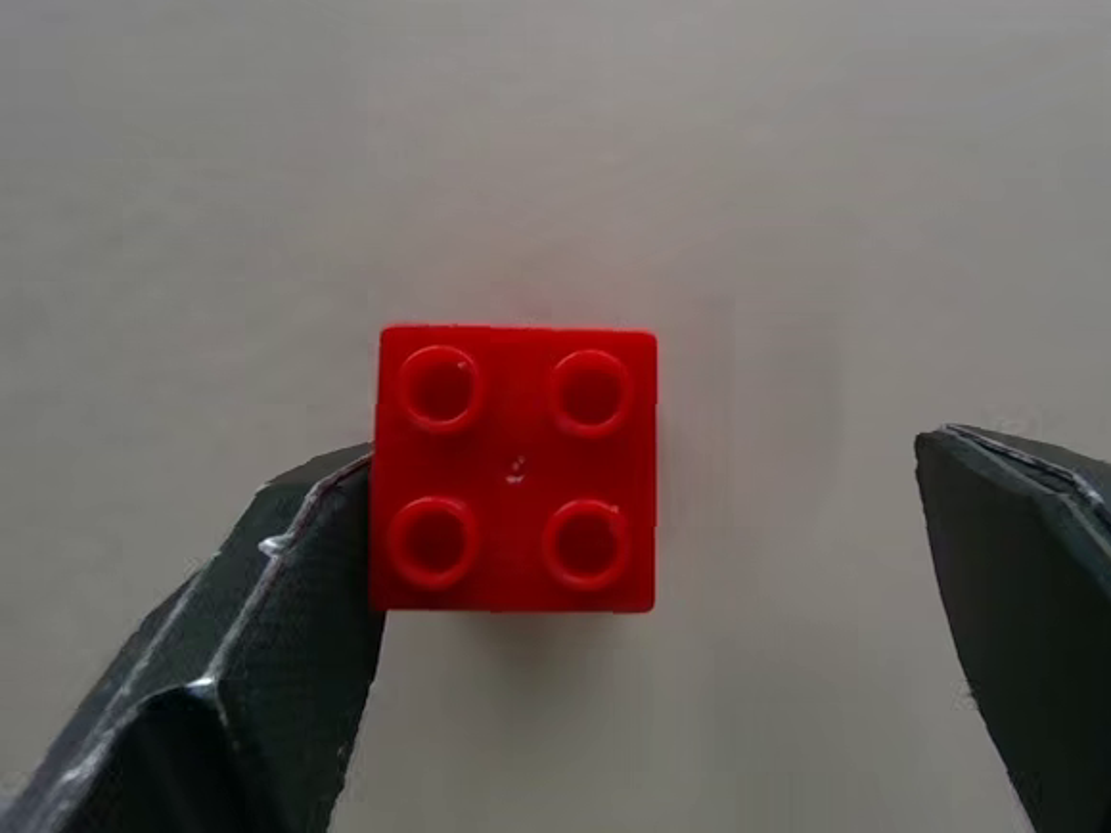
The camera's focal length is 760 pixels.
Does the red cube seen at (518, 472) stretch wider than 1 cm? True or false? true
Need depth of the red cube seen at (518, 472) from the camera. ~8.5 cm
